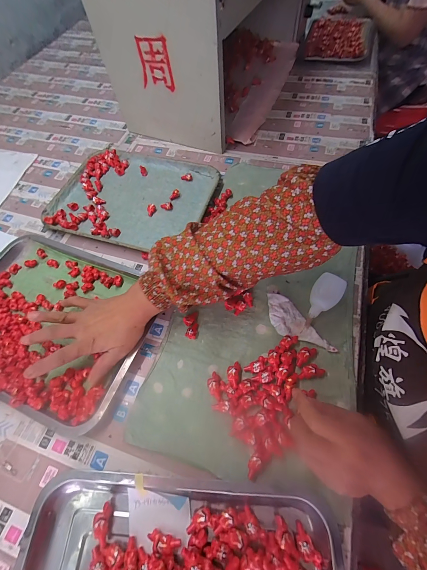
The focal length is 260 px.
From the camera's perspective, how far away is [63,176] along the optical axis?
0.635 metres

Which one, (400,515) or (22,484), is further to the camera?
(22,484)

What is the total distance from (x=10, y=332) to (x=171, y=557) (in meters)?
0.392

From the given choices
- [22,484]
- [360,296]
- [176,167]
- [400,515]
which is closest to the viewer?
[400,515]

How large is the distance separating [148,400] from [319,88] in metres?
0.862

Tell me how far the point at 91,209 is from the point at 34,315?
0.264 m

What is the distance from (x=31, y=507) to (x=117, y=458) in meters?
0.113

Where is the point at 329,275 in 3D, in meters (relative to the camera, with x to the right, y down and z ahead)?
(0.192, -0.016, 0.424)

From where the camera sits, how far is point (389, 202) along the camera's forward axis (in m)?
0.246

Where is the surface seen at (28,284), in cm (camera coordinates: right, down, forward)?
(-34.8, 0.0, 48.3)

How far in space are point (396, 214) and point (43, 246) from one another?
57.7 cm

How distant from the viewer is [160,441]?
0.347 meters

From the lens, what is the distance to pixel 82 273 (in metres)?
0.485

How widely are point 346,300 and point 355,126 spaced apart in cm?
45.5

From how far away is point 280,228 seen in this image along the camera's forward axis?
30.7 centimetres

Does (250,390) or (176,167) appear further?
(176,167)

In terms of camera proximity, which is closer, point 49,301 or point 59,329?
point 59,329

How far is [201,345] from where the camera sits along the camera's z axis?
0.410 m

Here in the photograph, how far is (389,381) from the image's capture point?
0.304 m

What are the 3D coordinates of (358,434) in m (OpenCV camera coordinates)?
(0.162, 0.167, 0.285)

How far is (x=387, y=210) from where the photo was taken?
25.1 centimetres

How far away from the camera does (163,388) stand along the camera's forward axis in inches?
15.06

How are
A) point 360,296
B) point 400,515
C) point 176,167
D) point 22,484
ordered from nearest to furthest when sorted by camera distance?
point 400,515 < point 22,484 < point 360,296 < point 176,167
